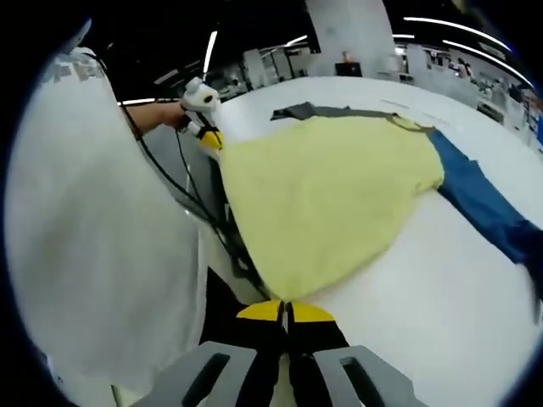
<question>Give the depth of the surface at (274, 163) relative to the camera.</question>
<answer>Approx. 29.0 cm</answer>
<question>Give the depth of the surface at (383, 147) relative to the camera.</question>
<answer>Approx. 24.6 cm</answer>
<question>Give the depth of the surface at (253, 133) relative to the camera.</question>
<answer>Approx. 44.1 cm</answer>
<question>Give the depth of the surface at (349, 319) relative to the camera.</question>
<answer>Approx. 11.2 cm</answer>
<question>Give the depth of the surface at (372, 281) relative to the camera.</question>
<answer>Approx. 12.6 cm</answer>
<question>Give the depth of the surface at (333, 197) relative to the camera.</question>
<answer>Approx. 20.0 cm</answer>
